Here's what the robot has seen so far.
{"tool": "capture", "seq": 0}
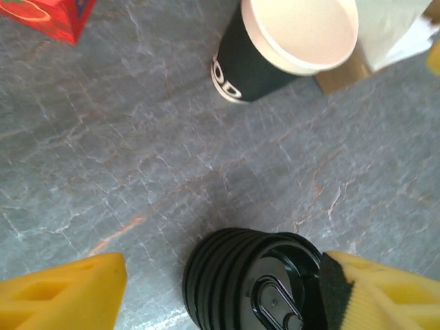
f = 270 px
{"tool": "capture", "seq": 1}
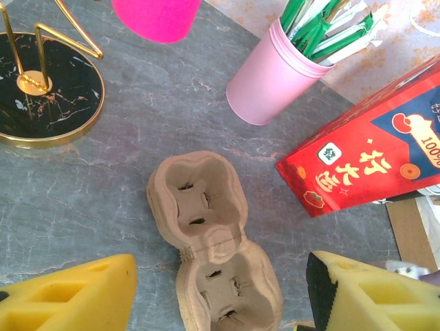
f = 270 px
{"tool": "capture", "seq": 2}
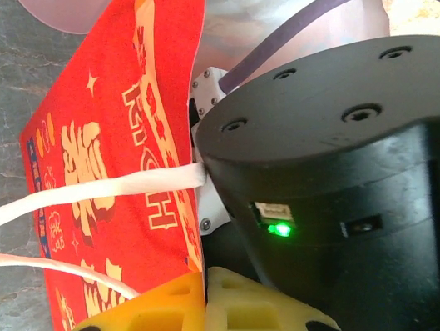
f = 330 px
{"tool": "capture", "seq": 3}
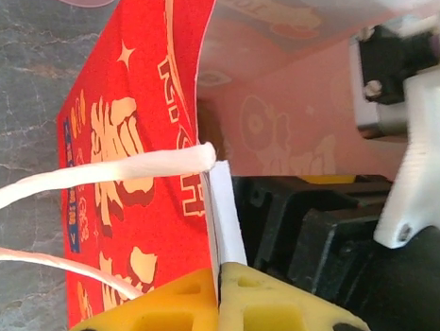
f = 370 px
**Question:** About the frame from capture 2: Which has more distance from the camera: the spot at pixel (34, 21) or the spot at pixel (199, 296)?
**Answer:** The spot at pixel (34, 21)

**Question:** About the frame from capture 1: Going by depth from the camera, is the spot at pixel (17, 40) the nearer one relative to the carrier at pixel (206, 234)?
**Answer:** Nope

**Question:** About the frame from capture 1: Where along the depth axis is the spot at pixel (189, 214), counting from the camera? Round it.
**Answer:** 0.33 m

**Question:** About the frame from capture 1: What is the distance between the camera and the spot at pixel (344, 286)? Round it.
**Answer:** 0.07 m

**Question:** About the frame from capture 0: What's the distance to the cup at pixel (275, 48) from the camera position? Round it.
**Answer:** 0.16 m

